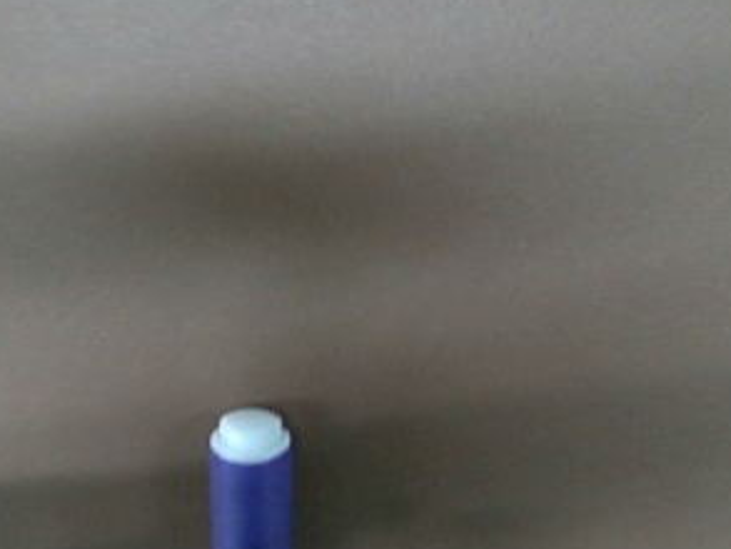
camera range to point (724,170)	18 centimeters.
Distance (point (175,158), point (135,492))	7 centimeters.
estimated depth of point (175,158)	17 centimeters.
